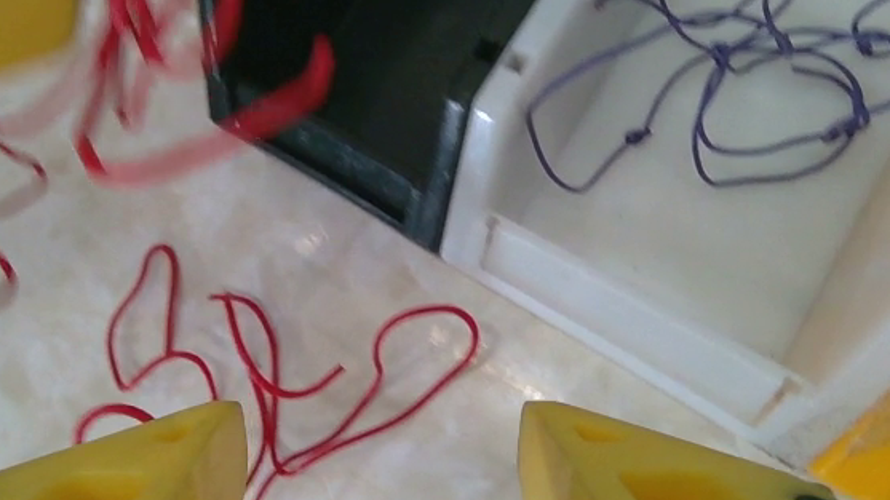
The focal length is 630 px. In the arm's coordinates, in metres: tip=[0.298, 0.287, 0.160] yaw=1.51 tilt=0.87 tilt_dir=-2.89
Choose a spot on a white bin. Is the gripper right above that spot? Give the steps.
White bin: pixel (742, 299)
Where the gripper would land: (517, 431)
Gap right in the picture: about 0.080 m
Gap up in the picture: about 0.042 m
Picture right, in the arm's axes = (cos(yaw), sin(yaw)) = (cos(1.51), sin(1.51)) = (0.061, 0.998)
Picture up, in the arm's axes = (-sin(yaw), cos(yaw)) = (-0.998, 0.061)
Move = gap right * picture right + gap up * picture up = 0.080 * (0.061, 0.998) + 0.042 * (-0.998, 0.061) = (-0.037, 0.082) m
New position = tip + move = (0.298, 0.287) + (-0.037, 0.082) = (0.261, 0.369) m
Length of the move = sqrt((-0.037)^2 + 0.082^2) = 0.090 m
Lined up (within 0.02 m)? 0.090 >= 0.02, so no
